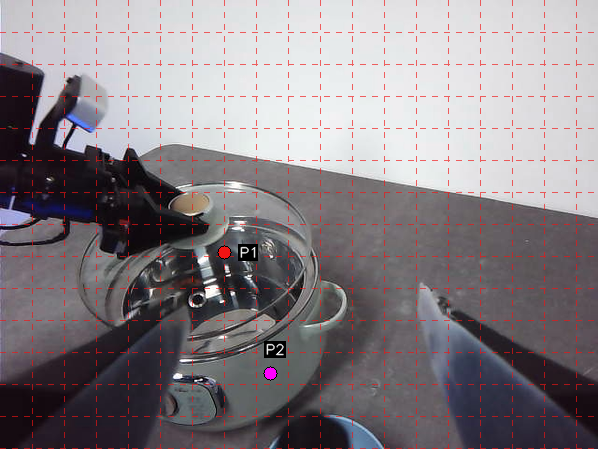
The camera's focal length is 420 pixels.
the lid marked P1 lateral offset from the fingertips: Left by 10.6 cm
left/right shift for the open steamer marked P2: Left by 3.5 cm
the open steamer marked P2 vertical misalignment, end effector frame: Down by 21.7 cm
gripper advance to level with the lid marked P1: 38.2 cm
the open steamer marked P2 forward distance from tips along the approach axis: 21.9 cm
